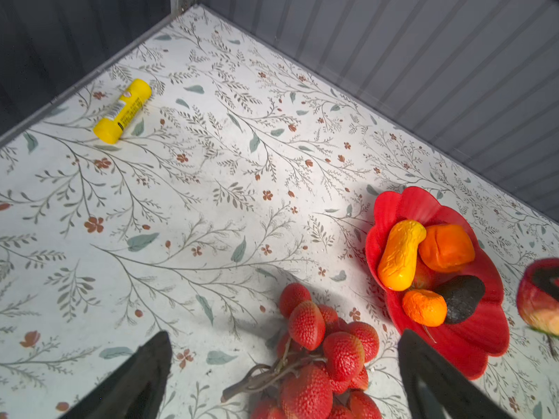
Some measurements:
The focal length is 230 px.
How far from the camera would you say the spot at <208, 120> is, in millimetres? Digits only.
373
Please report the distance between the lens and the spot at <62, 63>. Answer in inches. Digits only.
13.5
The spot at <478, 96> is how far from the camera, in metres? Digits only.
0.496
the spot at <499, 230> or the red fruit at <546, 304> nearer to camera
red fruit at <546, 304>
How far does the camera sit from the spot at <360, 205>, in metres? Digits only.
0.405
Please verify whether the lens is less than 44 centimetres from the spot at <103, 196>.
Yes.
